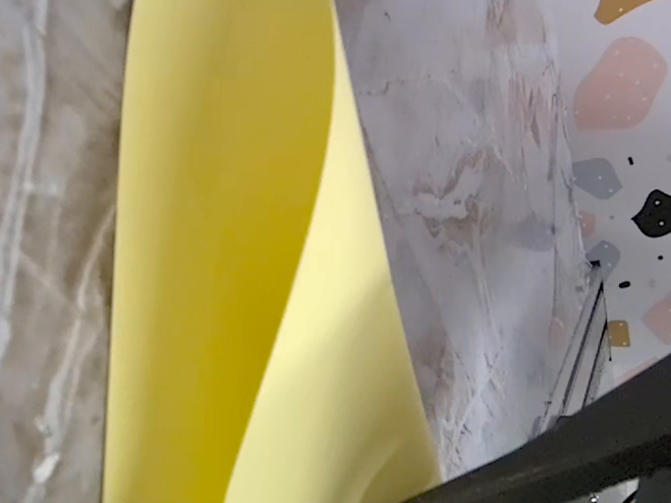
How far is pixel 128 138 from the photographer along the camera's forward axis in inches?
3.82

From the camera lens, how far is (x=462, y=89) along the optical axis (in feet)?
0.81

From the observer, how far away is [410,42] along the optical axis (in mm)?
208

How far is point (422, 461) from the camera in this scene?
171mm

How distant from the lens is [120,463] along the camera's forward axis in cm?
8.9

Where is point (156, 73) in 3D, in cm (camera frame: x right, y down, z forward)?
(-2.8, -2.5, 10.2)

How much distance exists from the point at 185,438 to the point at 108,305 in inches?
0.93

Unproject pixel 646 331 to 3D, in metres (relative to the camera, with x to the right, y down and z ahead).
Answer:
(0.240, 0.064, 0.593)

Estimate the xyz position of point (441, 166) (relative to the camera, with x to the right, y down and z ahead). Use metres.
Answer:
(0.030, -0.023, 0.222)

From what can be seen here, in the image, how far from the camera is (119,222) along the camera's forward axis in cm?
9.4

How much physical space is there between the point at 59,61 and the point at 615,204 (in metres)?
0.54

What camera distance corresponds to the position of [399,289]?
0.18m

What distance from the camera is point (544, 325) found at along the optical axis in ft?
1.11

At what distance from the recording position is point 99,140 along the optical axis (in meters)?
0.09

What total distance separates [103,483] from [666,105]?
542 millimetres

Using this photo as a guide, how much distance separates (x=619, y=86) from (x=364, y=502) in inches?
18.70
